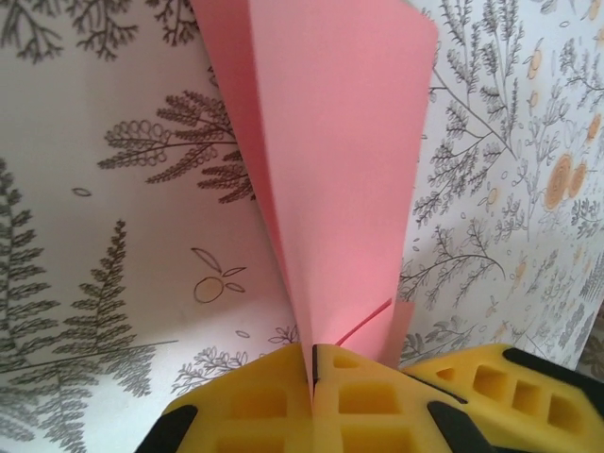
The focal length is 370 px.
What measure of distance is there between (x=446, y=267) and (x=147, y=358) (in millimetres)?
145

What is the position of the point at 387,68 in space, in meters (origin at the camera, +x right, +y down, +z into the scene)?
(0.026, -0.050, 0.116)

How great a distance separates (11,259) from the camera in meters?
0.071

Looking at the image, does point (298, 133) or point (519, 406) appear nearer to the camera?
point (298, 133)

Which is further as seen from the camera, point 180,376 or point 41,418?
point 180,376

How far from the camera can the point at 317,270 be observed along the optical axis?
0.395ft

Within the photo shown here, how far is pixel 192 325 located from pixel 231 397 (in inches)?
1.51

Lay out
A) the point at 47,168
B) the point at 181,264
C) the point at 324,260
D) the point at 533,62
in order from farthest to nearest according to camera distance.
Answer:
1. the point at 533,62
2. the point at 324,260
3. the point at 181,264
4. the point at 47,168

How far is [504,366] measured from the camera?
0.128 meters

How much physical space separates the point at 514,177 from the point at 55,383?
22.3 centimetres

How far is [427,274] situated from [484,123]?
0.075 meters

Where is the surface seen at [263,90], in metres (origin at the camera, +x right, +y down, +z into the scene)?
(-0.010, -0.034, 0.090)

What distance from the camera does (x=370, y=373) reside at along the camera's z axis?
0.242 feet

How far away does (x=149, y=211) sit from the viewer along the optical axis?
0.280 ft

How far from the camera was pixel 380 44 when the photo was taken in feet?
0.365

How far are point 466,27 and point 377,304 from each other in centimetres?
11.4

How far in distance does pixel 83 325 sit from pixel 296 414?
0.055 m

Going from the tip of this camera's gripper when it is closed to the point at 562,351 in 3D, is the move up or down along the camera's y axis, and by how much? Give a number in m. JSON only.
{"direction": "down", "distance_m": 0.114}

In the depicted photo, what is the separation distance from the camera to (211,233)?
9.7 cm

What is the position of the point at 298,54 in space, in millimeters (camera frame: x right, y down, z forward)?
(-2, -44, 93)

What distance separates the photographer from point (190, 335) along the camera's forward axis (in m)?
0.102

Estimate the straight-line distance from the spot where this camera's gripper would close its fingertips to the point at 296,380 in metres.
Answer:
0.023

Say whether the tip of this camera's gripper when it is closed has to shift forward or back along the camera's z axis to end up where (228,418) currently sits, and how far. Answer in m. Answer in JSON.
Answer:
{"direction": "back", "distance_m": 0.032}

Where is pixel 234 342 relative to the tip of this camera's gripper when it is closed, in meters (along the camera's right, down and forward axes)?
(-0.024, 0.001, 0.019)

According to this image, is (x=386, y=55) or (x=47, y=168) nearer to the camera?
(x=47, y=168)

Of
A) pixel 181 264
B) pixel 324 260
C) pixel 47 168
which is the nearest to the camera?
pixel 47 168

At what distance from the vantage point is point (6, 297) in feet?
0.238
